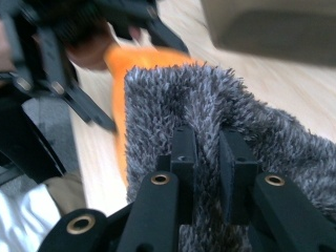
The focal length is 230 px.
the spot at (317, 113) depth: 23cm
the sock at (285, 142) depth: 9cm
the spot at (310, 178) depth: 9cm
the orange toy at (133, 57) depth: 13cm
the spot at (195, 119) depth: 9cm
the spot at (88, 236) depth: 5cm
